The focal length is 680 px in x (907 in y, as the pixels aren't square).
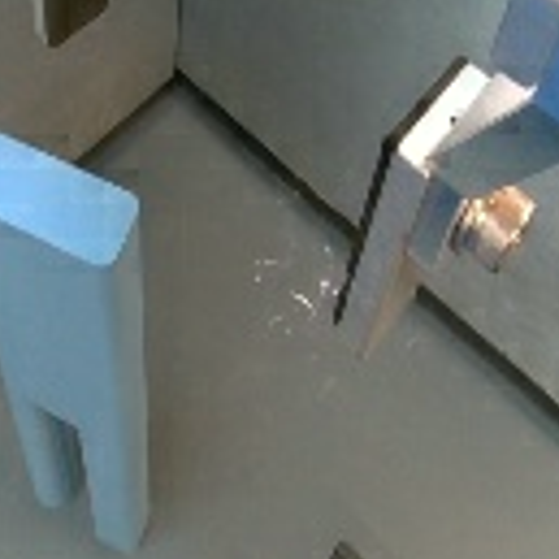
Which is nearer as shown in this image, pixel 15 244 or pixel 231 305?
pixel 15 244

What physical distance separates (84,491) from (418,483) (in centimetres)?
14.8

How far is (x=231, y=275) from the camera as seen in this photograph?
0.354m

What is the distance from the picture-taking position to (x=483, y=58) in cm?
34.5

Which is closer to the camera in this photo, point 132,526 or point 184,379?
point 132,526

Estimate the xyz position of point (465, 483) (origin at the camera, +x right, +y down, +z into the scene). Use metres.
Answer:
(0.081, 0.068, 0.320)

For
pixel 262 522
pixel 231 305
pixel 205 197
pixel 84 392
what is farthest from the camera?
pixel 205 197

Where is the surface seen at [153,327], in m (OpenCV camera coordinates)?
(-0.062, 0.018, 0.333)

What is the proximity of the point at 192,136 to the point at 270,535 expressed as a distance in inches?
7.18

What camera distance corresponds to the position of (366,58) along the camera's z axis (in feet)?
1.197

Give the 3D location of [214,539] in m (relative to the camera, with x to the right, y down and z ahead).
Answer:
(-0.028, 0.083, 0.289)

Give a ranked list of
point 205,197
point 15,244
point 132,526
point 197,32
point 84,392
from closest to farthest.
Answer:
point 15,244, point 84,392, point 132,526, point 205,197, point 197,32

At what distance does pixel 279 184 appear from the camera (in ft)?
1.269

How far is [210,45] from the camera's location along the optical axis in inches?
15.71

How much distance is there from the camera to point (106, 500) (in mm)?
251

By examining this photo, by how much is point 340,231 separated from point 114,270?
22.5 cm

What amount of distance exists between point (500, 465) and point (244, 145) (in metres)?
0.184

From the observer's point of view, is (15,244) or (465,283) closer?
(15,244)

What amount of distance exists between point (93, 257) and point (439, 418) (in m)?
0.215

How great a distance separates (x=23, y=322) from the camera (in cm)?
19.1

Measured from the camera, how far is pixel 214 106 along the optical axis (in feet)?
1.338

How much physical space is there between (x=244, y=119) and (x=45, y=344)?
0.718ft

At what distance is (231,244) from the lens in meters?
0.363
